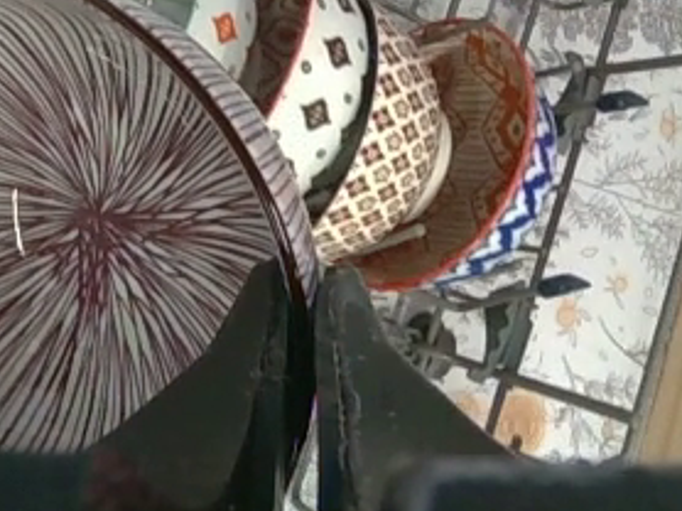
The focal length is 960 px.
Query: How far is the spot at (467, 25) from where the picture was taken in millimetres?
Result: Roughly 392 mm.
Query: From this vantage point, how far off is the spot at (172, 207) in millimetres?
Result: 176 mm from the camera.
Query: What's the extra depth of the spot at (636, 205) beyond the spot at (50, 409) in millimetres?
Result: It's 382 mm deeper.
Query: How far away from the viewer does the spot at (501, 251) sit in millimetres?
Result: Somewhere near 372 mm.
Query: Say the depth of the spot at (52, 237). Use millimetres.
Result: The camera is 186 mm from the spot at (52, 237).
